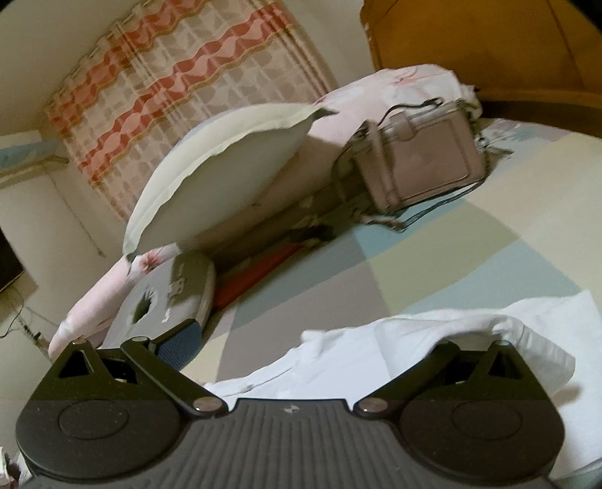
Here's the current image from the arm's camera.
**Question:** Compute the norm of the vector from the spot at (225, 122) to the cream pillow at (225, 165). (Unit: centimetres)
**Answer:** Best guess: 9.0 centimetres.

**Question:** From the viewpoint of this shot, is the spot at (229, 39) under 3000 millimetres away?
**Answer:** yes

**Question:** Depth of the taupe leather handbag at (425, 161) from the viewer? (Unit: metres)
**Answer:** Around 0.380 metres.

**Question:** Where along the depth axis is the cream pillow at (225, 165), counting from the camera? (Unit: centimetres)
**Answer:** I'd estimate 41.2 centimetres.

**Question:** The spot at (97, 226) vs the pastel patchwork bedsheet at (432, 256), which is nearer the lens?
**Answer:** Closer: the pastel patchwork bedsheet at (432, 256)

